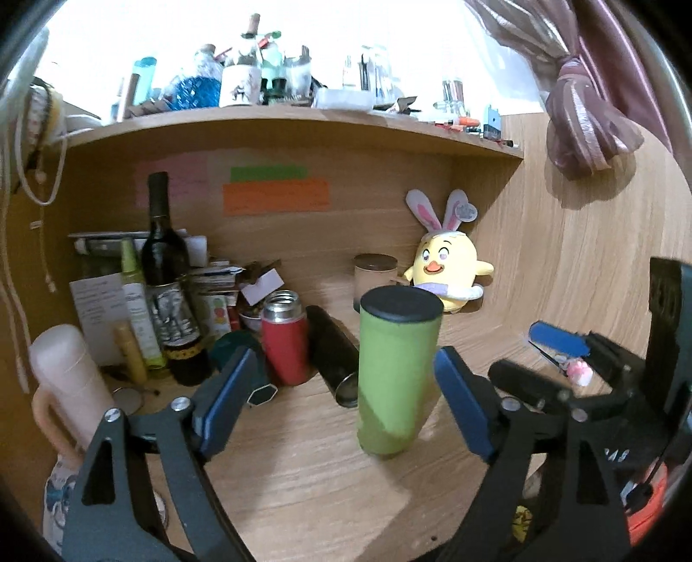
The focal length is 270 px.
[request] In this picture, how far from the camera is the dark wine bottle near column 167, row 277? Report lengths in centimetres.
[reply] That's 27.4 centimetres.
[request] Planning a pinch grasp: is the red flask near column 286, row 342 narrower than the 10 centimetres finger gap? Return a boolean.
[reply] True
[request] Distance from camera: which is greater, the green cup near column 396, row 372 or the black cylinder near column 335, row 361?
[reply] Looks like the black cylinder.
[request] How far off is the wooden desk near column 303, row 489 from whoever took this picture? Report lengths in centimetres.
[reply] I'd say 20.4 centimetres.
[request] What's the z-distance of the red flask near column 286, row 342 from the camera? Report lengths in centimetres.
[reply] Estimated at 32.4 centimetres.
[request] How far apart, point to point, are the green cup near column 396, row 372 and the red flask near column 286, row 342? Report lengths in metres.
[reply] That's roughly 0.174 metres.
